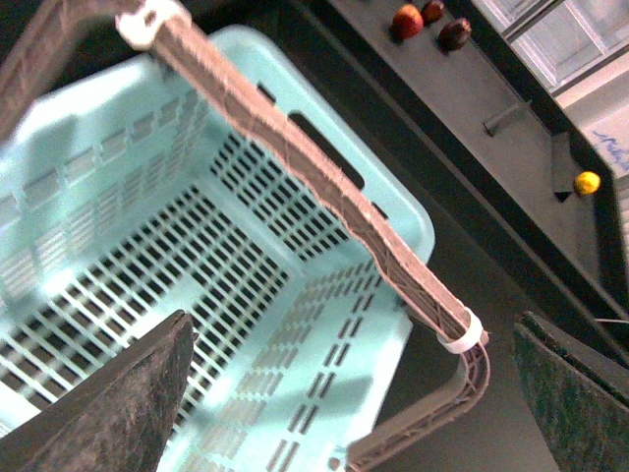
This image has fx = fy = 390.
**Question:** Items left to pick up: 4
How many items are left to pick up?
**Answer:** 4 items

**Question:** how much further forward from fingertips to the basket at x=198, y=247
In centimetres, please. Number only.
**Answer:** 31.7

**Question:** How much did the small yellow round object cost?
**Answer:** Can't tell from the photo.

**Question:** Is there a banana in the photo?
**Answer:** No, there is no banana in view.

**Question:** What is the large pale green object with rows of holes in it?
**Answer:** It is a plastic basket.

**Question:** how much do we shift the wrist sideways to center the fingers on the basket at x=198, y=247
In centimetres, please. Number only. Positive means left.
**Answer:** +14.5

